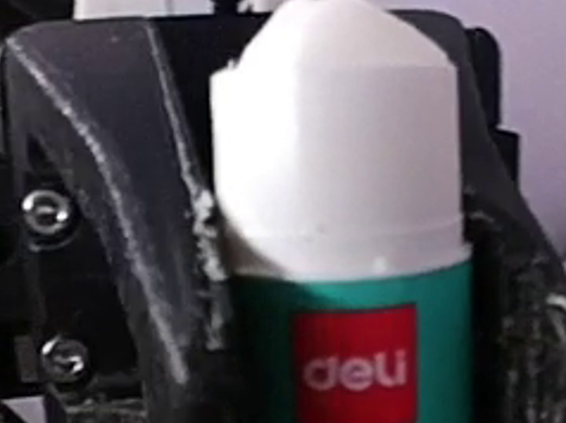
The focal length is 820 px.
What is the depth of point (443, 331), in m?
0.066
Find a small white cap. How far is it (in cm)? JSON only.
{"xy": [338, 169], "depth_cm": 6.1}
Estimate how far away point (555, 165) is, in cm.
63.4
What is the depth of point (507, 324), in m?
0.068
